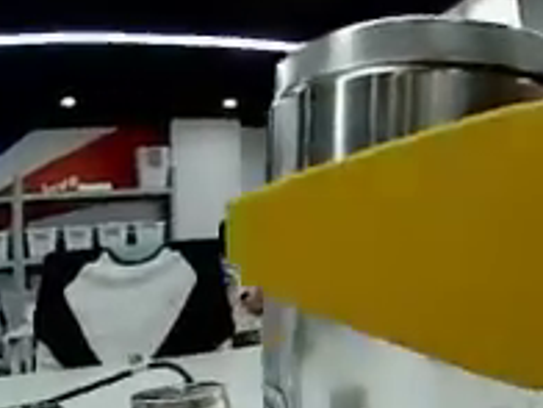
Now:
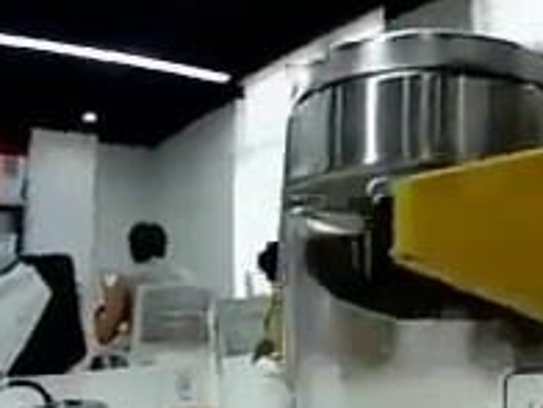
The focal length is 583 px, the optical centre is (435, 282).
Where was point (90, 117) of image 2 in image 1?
[230, 103]
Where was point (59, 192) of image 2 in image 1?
[205, 178]
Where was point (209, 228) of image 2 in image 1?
hidden
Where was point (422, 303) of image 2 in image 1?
moved
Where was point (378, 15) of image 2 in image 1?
out of view
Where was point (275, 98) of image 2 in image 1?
hidden
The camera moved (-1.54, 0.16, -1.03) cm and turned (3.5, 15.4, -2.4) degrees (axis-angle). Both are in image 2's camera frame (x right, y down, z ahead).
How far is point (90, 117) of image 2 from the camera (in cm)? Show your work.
In image 1: (230, 103)
Lens distortion: too large to triangulate
Estimated depth ≈ 459.6 cm
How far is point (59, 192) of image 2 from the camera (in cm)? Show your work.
In image 1: (205, 178)
Lens distortion: too large to triangulate
Estimated depth ≈ 430.6 cm
